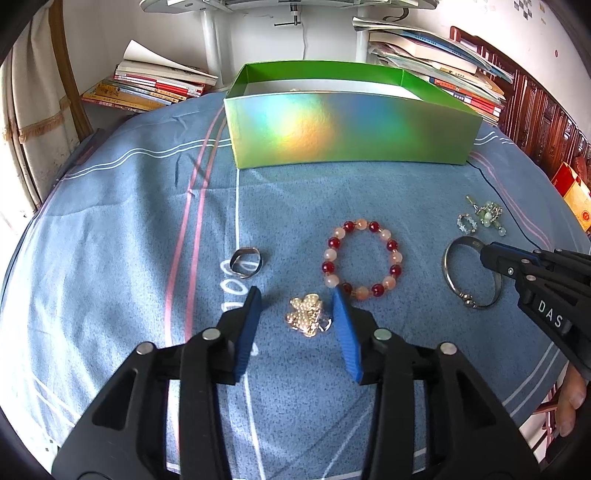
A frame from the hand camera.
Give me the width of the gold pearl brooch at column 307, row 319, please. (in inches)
0.8 inches

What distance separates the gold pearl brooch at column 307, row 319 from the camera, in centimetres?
11.6 centimetres

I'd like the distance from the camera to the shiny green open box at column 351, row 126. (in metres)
0.181 metres

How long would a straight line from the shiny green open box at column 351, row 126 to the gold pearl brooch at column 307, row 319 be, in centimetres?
16.2 centimetres

